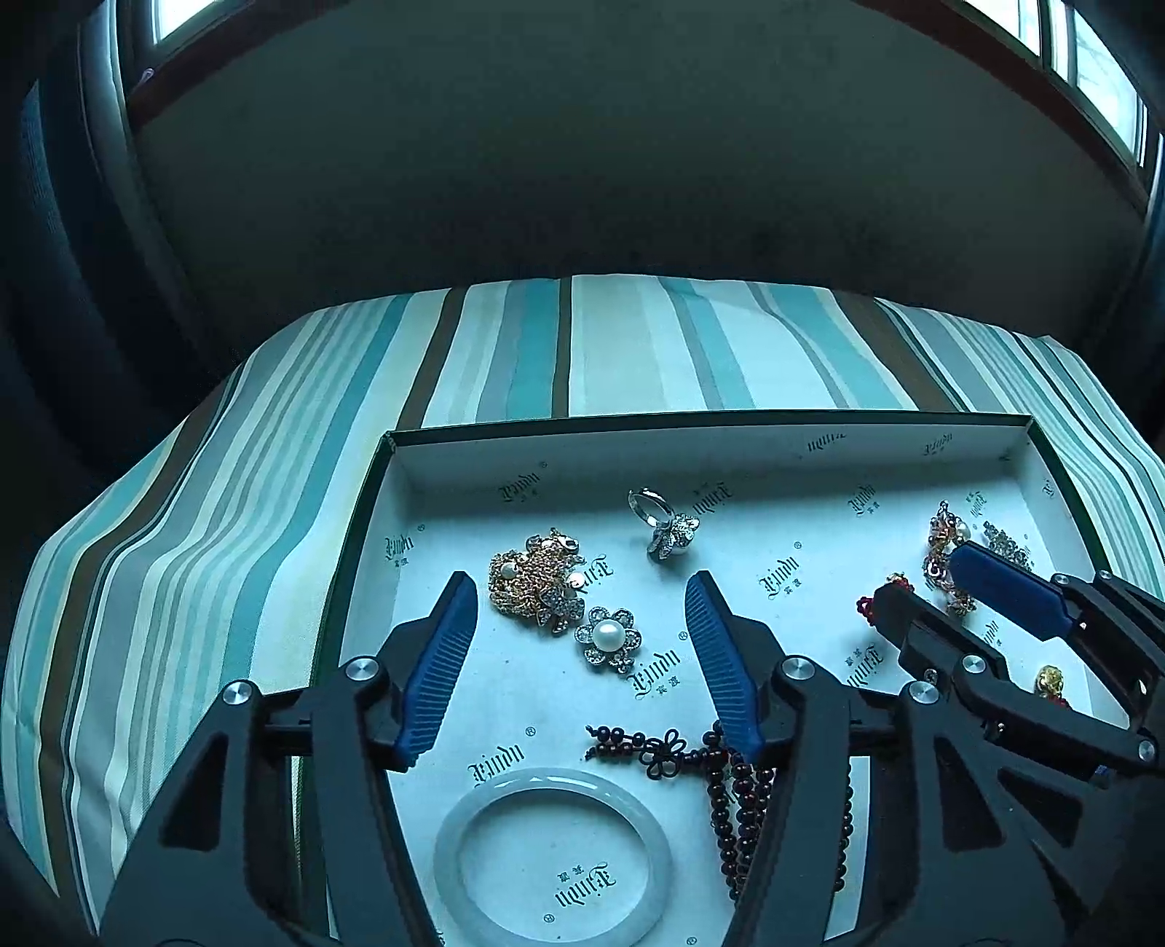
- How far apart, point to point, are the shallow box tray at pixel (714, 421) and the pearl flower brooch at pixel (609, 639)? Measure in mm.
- Around 86 millimetres
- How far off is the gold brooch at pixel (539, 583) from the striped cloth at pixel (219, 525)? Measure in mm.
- Around 199 millimetres
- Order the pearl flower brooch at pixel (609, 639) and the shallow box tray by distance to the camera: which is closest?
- The pearl flower brooch
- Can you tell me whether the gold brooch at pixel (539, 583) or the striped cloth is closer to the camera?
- The gold brooch
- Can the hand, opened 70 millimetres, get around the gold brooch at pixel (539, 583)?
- Yes
